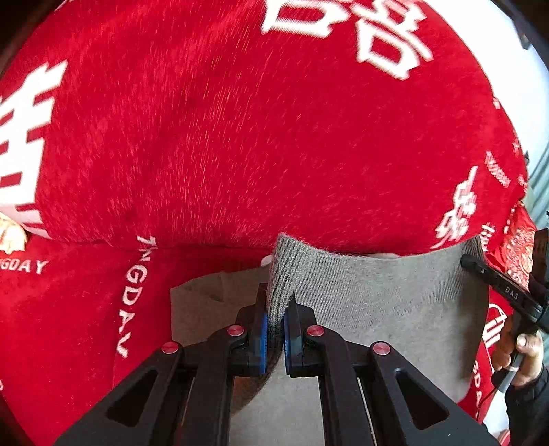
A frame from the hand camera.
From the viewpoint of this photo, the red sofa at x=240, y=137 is 19.1 centimetres away.
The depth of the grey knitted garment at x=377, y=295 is 13.7 centimetres.
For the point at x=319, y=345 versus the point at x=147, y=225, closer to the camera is the point at x=319, y=345.
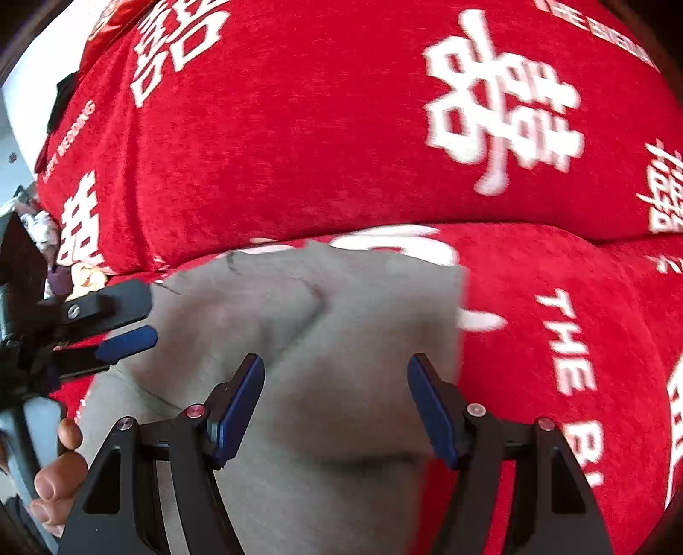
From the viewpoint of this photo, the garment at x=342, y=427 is 13.7 centimetres away.
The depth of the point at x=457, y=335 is 15.8 centimetres.
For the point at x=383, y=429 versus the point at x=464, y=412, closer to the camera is the point at x=464, y=412.
